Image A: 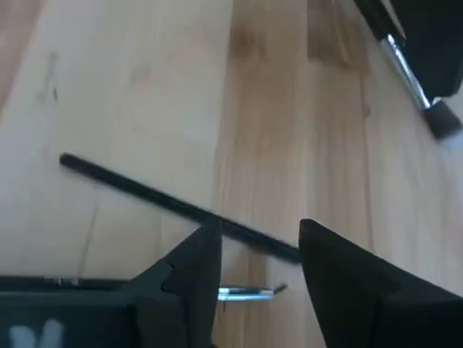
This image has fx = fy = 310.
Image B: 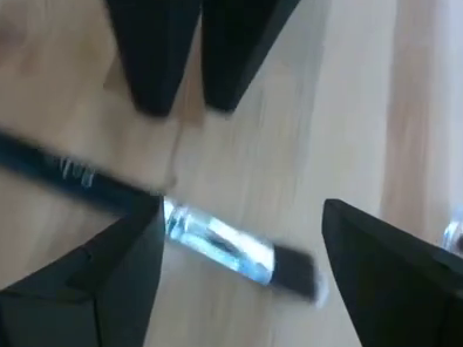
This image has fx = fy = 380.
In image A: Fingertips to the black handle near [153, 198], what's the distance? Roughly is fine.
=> 0.04m
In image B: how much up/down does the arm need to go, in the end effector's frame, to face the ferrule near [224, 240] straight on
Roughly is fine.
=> 0.02m down
